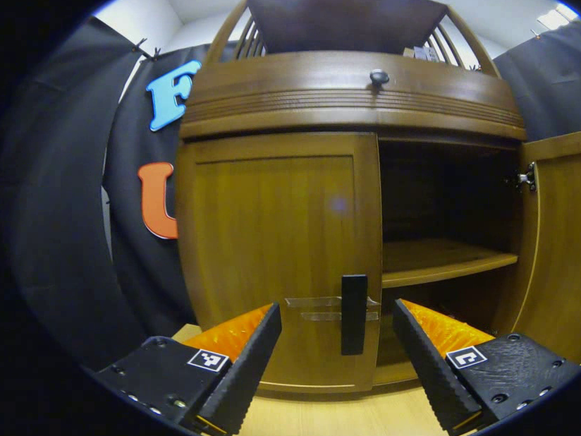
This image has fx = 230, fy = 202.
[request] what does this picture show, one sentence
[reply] A wide-angle view from a gripper facing a wooden cabinet with its right door open.
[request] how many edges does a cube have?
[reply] 12
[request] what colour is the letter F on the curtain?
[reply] light blue
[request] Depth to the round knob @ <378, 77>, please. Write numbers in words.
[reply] Twenty-one centimetres
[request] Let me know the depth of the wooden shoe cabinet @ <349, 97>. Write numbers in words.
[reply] Twenty-four centimetres
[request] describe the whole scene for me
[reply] A gripper with two fingers is in front of a brown wooden cabinet with a drawer on top and two doors below. The left door is closed and the right one is open, showing a shelf inside. Dark curtains hang around it, with big colourful letters on the left.
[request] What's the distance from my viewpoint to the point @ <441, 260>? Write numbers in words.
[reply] Thirty centimetres
